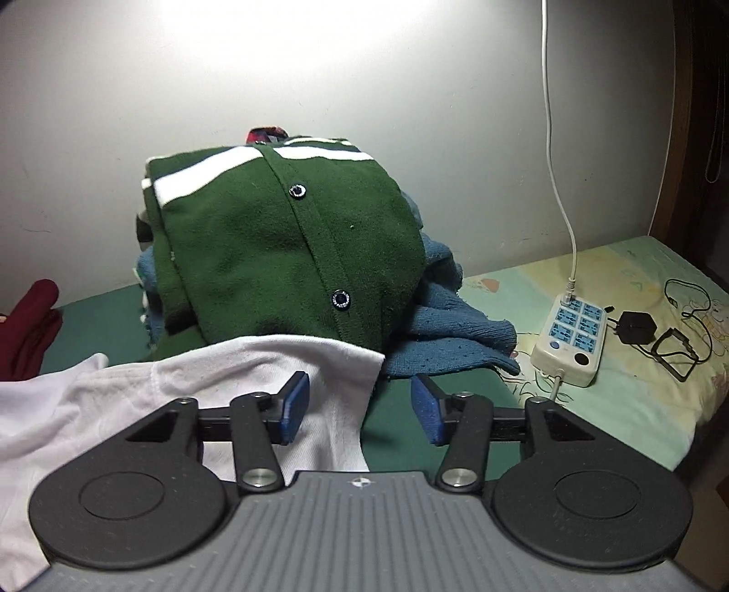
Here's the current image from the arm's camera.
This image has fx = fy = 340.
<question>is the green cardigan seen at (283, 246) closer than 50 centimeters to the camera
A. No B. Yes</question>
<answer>B</answer>
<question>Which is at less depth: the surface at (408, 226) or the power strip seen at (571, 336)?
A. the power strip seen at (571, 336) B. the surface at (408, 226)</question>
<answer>B</answer>
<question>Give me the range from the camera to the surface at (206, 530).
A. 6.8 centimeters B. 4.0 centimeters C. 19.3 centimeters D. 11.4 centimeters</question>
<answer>B</answer>
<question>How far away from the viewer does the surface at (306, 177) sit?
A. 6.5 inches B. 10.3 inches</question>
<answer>B</answer>
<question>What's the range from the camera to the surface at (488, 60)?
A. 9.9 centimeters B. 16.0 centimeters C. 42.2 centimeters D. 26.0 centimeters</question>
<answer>C</answer>
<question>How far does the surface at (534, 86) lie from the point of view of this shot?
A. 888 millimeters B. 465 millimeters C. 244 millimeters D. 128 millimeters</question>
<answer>B</answer>
